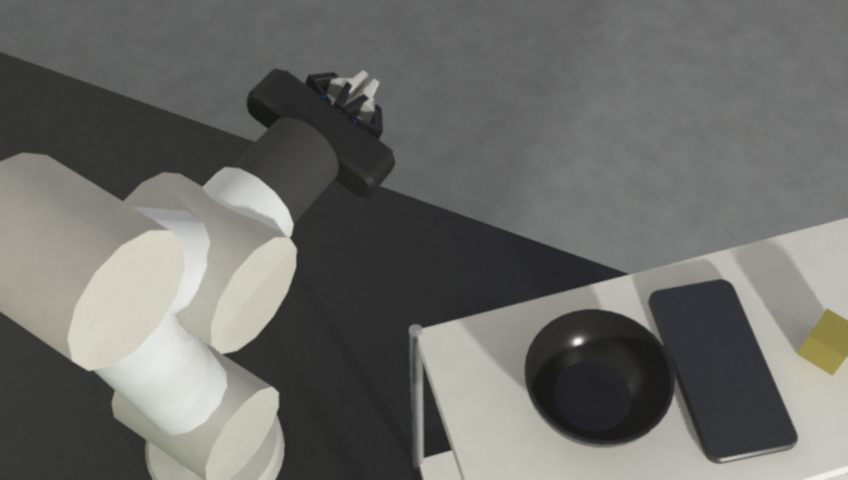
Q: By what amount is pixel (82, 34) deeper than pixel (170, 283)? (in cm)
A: 198.3 centimetres
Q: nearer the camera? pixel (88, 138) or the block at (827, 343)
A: the block at (827, 343)
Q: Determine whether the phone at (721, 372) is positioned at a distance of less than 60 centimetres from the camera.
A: no
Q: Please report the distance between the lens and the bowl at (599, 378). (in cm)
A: 77.0 centimetres
